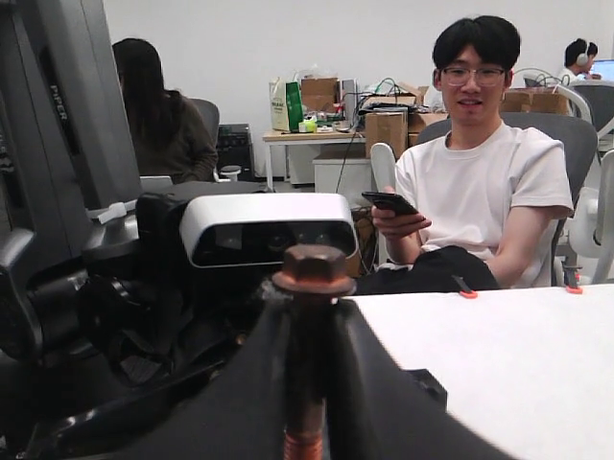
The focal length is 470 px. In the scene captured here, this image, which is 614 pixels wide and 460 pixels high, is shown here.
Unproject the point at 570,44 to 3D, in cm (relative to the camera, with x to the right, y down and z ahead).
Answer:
(192.9, -123.1, 353.6)

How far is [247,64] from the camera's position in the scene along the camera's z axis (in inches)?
141.28

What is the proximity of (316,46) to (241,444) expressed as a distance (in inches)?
145.74

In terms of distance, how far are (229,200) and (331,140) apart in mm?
2508

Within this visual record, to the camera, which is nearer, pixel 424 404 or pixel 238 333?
pixel 424 404

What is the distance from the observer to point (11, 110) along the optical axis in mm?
322

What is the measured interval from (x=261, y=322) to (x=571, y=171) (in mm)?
1124

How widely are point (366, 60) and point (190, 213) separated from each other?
11.756 feet

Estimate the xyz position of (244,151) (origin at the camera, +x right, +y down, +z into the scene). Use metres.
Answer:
(-0.550, -0.460, 3.778)

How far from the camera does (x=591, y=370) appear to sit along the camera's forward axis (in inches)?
18.38

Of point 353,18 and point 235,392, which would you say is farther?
point 353,18

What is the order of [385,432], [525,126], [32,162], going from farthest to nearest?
[525,126] → [32,162] → [385,432]

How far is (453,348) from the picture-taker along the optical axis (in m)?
0.51

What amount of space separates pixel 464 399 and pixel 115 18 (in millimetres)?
3761

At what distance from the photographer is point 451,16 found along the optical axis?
11.427ft

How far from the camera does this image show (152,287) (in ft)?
0.90

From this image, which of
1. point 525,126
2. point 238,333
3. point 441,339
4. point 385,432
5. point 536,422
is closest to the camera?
point 385,432

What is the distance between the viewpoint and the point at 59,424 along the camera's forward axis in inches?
6.89

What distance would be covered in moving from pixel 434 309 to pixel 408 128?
5.208 feet

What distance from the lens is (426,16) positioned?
348.2 cm

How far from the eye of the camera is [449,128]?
125.0cm

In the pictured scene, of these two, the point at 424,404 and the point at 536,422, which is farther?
the point at 536,422

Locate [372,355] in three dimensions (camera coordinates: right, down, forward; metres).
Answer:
(0.012, 0.028, 0.090)
